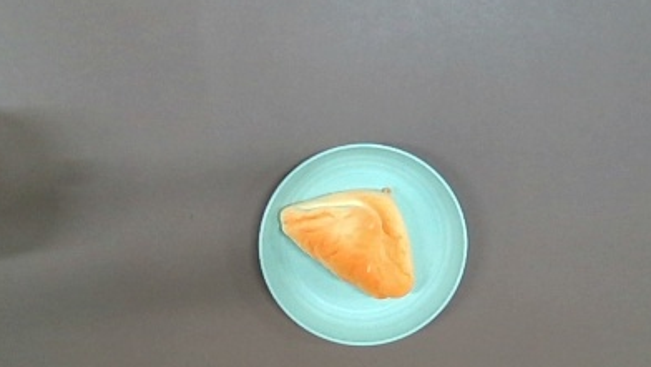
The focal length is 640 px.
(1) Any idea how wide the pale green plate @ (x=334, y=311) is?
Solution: 20.1 cm
